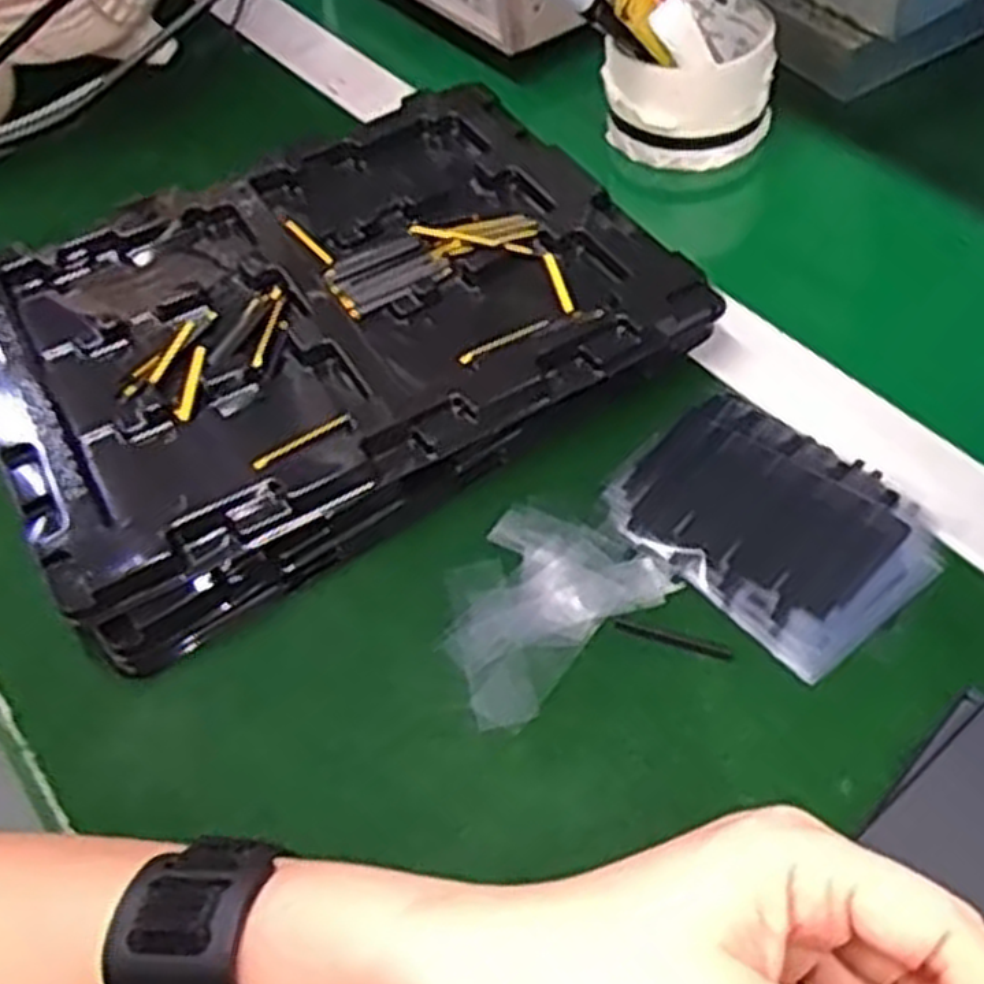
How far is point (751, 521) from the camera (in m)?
0.400
